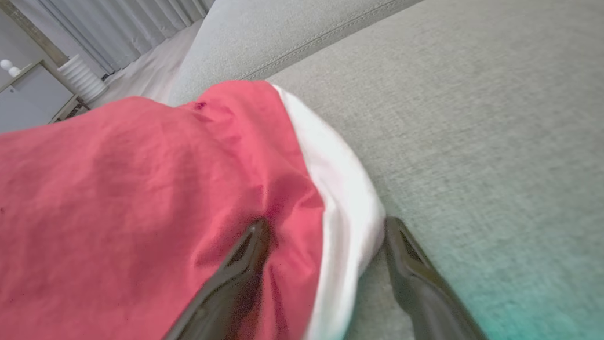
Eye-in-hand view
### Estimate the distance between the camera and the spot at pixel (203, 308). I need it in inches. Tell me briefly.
About 2.8 inches from the camera.

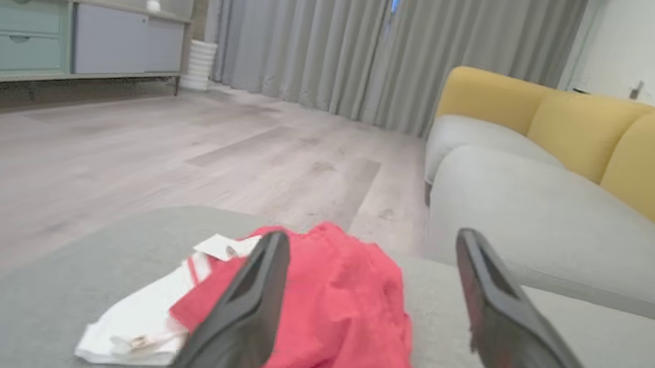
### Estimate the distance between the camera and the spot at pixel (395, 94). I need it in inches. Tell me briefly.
About 144.9 inches from the camera.

